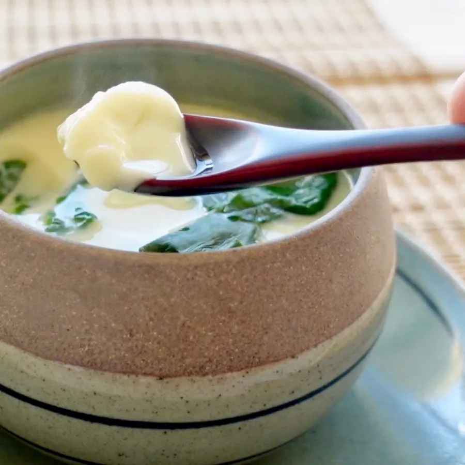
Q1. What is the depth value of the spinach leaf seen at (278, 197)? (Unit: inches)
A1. It's about 10.1 inches away.

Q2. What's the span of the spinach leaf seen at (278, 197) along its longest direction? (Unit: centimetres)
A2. I'd say 2.9 centimetres.

